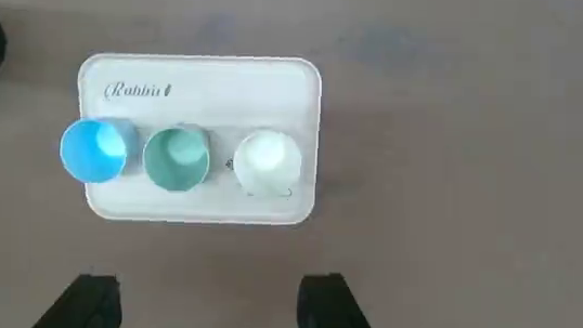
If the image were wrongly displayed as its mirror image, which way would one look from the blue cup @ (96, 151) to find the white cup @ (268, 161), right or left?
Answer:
left
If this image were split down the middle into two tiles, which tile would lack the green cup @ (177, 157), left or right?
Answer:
right
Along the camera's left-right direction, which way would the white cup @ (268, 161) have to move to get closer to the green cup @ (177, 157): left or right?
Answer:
left
